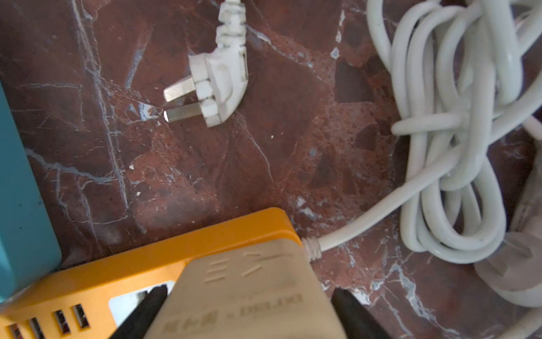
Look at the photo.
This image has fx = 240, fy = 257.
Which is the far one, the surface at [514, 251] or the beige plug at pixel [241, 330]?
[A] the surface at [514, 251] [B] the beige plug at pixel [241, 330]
A
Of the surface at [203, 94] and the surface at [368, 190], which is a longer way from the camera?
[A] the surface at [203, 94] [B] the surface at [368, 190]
B
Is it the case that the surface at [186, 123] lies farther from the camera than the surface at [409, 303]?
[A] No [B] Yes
A
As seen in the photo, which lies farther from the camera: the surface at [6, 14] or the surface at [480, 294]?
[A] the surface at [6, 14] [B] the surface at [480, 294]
B
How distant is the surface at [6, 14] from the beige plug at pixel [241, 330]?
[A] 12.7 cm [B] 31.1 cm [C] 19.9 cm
C
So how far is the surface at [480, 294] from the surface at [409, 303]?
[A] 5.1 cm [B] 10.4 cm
A
